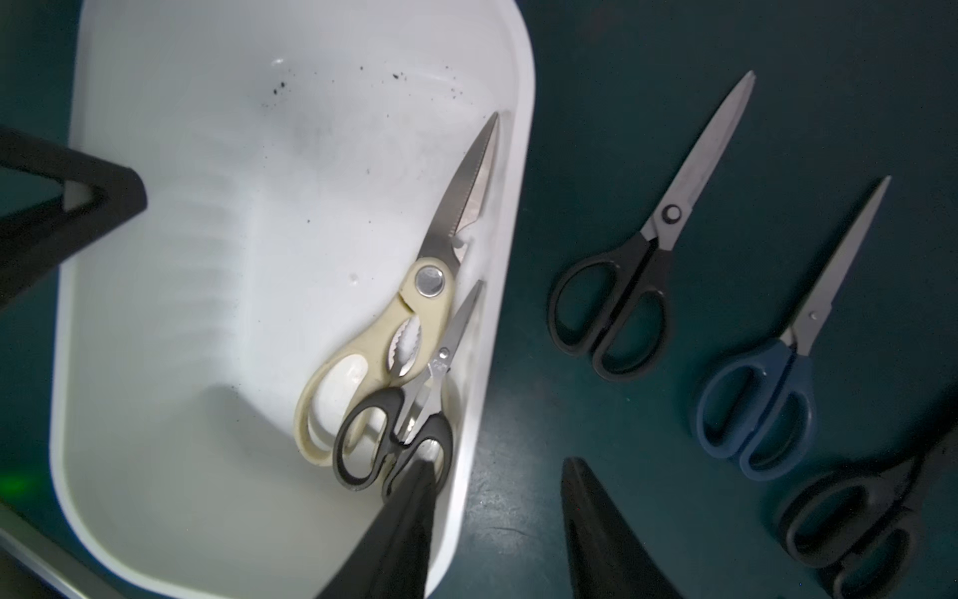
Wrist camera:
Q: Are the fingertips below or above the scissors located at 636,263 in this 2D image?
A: below
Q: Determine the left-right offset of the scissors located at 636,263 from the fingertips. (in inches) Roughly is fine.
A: 3 in to the right
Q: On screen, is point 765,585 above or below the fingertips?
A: below
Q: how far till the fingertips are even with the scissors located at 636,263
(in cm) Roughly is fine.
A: 11 cm
